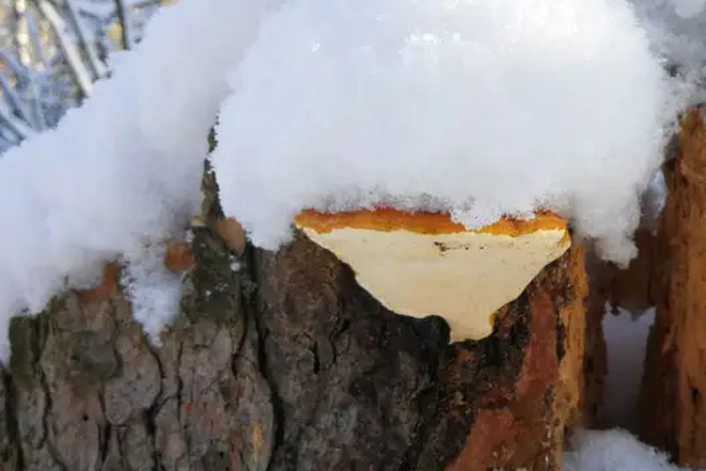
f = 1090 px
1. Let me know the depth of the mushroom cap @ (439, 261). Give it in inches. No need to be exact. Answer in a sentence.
The depth of the mushroom cap @ (439, 261) is 19 in.
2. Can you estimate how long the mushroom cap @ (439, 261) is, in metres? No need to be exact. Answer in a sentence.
Taking its longest dimension, the mushroom cap @ (439, 261) measures about 0.12 m.
